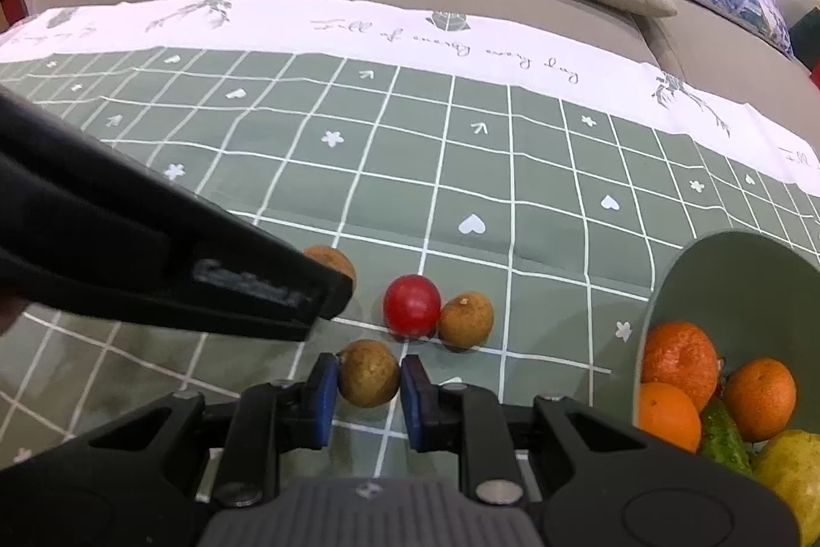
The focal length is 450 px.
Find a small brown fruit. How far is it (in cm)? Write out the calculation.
Pixel: (466, 319)
Opposite edges: (466, 292), (466, 347)
Size in pixels = 347 - 292 = 55 px
Physical size ≈ 2.5 cm
Distance from the camera = focal length · physical size / size in pixels = 450 · 2.5 / 55 = 20.5 cm
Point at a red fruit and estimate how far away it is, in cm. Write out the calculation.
Pixel: (411, 300)
Opposite edges: (412, 274), (412, 336)
Size in pixels = 336 - 274 = 62 px
Physical size ≈ 2.8 cm
Distance from the camera = focal length · physical size / size in pixels = 450 · 2.8 / 62 = 20.3 cm
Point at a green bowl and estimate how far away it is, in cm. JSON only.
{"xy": [747, 289], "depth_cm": 16.2}
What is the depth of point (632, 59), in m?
0.43
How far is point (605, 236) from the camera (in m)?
0.25
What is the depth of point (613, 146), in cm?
30.7
